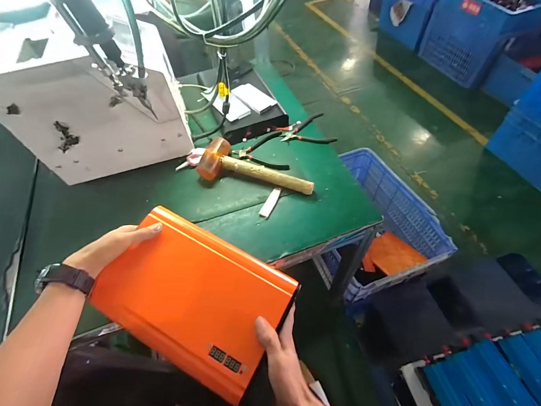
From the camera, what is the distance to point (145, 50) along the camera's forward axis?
22.52 inches

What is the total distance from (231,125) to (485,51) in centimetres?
198.0

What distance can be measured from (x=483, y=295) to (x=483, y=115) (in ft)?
4.303

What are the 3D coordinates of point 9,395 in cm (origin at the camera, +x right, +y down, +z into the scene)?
(-29.1, 21.5, 30.2)

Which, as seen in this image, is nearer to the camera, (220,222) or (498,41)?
(220,222)

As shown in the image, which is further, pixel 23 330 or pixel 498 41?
pixel 498 41

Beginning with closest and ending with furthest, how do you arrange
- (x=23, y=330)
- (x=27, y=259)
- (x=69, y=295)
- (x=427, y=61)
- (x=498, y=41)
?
(x=23, y=330) < (x=69, y=295) < (x=27, y=259) < (x=498, y=41) < (x=427, y=61)

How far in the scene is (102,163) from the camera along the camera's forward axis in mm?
650

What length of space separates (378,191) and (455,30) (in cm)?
154.3

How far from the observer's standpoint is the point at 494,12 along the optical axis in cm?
166.7

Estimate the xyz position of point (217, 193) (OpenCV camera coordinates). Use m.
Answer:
(-0.126, -0.022, 0.648)

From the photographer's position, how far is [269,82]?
2.966 feet

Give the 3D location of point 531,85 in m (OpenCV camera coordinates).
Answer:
(1.288, -0.582, 1.339)

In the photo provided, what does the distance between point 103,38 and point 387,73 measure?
95.96 inches

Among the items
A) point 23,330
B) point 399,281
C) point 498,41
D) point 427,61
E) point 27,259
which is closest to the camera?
point 23,330

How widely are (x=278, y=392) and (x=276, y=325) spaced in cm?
8.2

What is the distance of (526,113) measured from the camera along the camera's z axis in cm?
137.1

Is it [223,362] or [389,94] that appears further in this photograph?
[389,94]

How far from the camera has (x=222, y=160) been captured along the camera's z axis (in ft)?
2.140

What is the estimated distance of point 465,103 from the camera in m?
1.976

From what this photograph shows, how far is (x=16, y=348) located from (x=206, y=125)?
0.641 meters

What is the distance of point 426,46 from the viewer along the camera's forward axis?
7.167ft

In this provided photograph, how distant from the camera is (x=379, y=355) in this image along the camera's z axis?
1.023 metres
